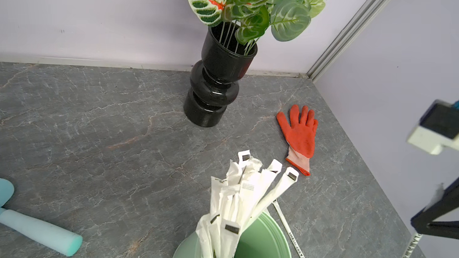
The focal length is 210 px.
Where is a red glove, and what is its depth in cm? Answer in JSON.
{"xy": [299, 134], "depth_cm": 56.8}
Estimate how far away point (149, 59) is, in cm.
51.0
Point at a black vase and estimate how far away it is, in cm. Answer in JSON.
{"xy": [217, 72], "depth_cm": 35.5}
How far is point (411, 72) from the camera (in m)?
0.56
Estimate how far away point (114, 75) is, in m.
0.45
